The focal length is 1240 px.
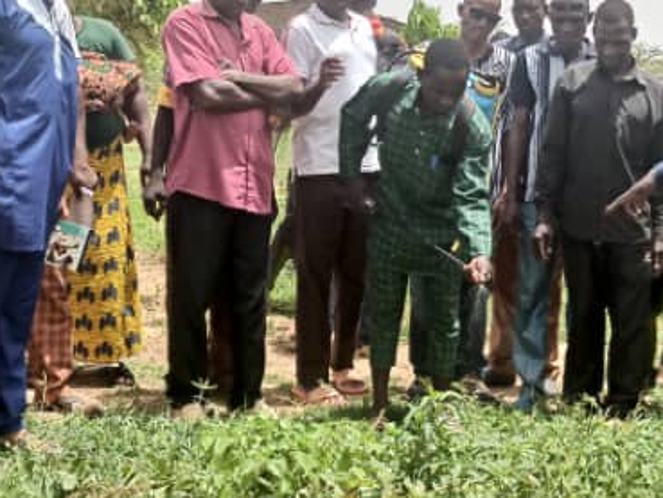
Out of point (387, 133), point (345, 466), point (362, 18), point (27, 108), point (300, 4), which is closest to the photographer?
point (345, 466)

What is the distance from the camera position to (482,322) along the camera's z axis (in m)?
6.43

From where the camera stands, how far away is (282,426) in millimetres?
3900

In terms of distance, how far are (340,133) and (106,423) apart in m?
1.63

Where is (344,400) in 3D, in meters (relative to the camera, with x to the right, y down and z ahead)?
(0.07, 0.73, 6.08)

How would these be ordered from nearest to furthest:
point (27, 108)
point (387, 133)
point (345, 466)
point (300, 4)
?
1. point (345, 466)
2. point (27, 108)
3. point (387, 133)
4. point (300, 4)

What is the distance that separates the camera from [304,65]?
625 centimetres

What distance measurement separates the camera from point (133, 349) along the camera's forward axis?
20.6ft

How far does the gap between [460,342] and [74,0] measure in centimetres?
540

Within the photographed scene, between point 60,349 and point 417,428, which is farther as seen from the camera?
point 60,349

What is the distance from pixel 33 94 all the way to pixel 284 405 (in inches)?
83.8

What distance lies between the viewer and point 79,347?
6.26m

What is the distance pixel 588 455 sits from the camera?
153 inches

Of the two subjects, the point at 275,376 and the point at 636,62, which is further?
the point at 275,376

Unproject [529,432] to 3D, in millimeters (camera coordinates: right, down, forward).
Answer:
(680, 630, 4247)

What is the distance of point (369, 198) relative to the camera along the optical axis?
572cm

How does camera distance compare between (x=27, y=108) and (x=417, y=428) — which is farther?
(x=27, y=108)

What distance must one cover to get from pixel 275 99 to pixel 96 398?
5.90ft

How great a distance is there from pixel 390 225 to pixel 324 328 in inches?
33.1

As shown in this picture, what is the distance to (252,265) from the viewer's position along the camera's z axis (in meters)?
5.49

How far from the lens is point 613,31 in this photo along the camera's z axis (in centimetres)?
545

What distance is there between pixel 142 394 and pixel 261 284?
3.57ft

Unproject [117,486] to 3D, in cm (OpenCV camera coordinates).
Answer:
(-66, 74, 405)
